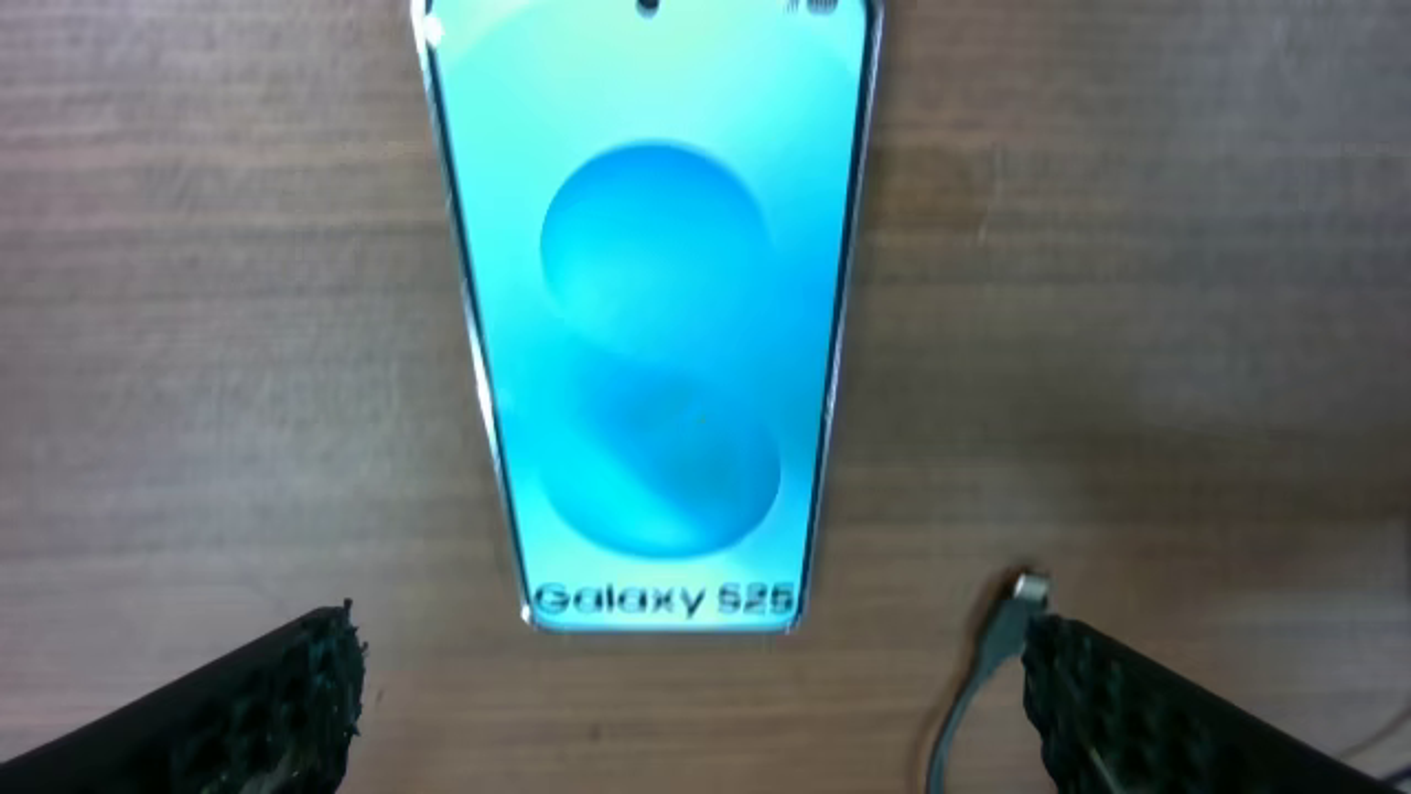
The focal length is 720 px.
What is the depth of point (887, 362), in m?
0.151
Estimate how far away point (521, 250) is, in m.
0.127
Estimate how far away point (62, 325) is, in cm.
13.9
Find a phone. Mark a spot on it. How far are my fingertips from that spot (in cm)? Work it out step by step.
Where the fingertips would meet: at (700, 652), depth ≈ 9.5 cm
Phone: at (649, 122), depth ≈ 11.6 cm
Ahead = object depth − fingertip depth = 11.6 − 9.5 = 2.1 cm
Right of the fingertips ≈ -0.9 cm
Down from the fingertips ≈ -7.9 cm
Total distance = √(ahead² + right² + down²) = √(2.1² + (-0.9)² + (-7.9)²) = 8.2 cm
